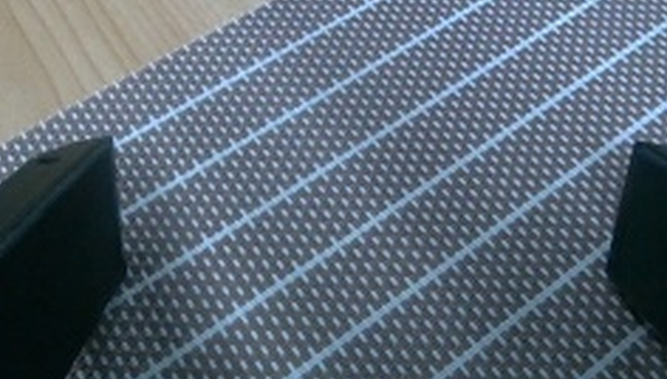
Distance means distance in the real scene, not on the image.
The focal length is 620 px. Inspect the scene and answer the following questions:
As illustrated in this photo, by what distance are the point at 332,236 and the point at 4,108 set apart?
0.068 m

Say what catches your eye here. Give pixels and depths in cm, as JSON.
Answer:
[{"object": "striped mat", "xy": [498, 91], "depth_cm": 11.6}]

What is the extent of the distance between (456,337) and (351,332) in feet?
0.053

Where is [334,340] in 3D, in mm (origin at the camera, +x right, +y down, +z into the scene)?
(0, 23, 97)

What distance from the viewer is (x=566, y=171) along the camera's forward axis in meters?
0.110

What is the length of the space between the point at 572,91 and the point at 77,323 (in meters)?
0.094

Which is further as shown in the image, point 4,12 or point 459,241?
point 4,12

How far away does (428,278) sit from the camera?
101 millimetres

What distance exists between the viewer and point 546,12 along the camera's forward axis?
12.4 cm

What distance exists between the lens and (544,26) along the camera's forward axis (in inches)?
4.83

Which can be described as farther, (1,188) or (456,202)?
(456,202)

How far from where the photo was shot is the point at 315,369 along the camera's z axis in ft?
0.312

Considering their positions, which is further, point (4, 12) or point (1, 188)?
point (4, 12)

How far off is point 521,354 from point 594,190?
0.105 ft

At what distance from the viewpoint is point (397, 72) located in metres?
0.117

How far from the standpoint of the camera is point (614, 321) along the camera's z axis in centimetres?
9.9

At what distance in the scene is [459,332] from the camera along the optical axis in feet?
0.321

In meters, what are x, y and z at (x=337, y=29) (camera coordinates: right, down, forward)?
(0.001, -0.032, 0.122)
